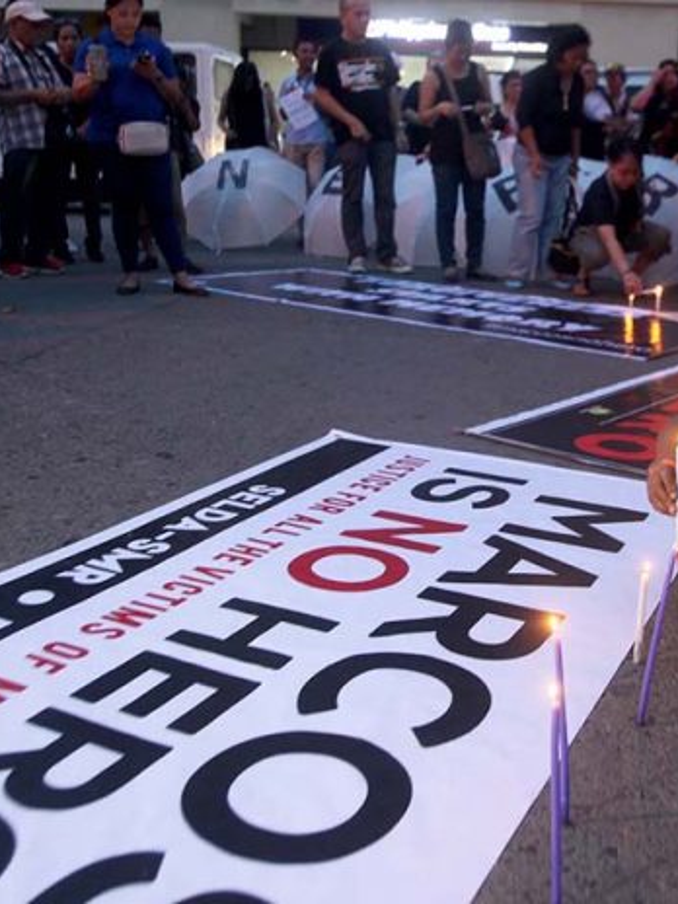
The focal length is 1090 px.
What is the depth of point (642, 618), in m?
2.11
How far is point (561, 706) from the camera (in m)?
1.50
